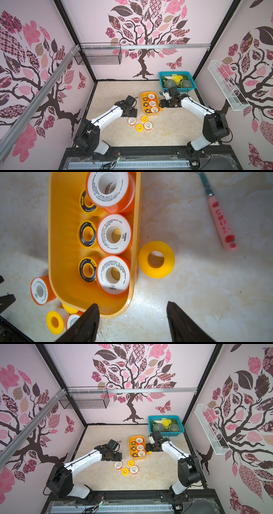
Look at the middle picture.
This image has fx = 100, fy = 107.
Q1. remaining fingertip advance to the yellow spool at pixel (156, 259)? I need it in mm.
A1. 95

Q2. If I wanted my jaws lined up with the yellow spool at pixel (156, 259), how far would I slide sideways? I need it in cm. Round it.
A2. right by 4

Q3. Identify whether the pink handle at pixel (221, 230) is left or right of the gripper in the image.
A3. right

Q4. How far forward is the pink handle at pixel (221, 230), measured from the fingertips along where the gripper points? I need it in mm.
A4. 80

